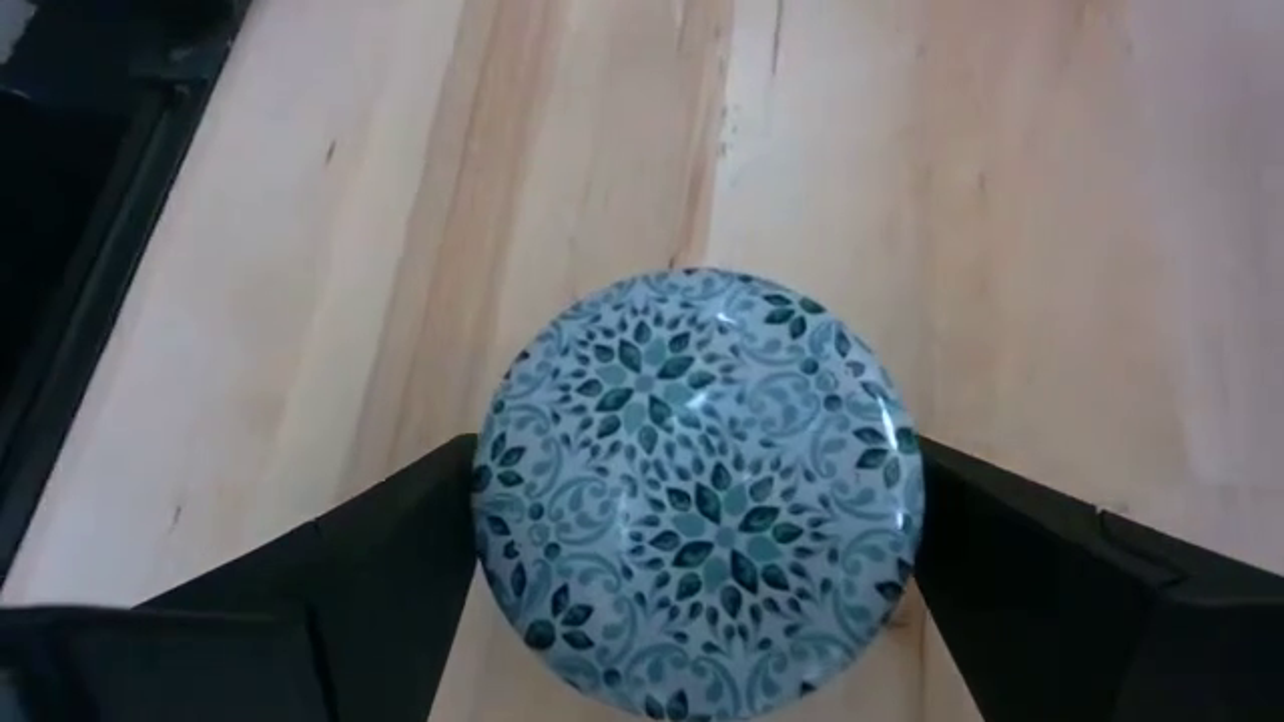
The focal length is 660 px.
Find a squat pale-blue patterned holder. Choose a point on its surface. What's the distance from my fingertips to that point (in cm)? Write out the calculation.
Where the fingertips would meet: pixel (703, 471), depth ≈ 10.9 cm
Squat pale-blue patterned holder: pixel (697, 482), depth ≈ 9.1 cm
Ahead = object depth - fingertip depth = 9.1 - 10.9 = -1.8 cm
Right of the fingertips ≈ -0.3 cm
Down from the fingertips ≈ -0.2 cm
Total distance = √(ahead² + right² + down²) = √((-1.8)² + (-0.3)² + (-0.2)²) = 1.8 cm
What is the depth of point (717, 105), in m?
0.155
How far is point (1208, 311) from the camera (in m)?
0.122
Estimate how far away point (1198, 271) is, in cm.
12.5
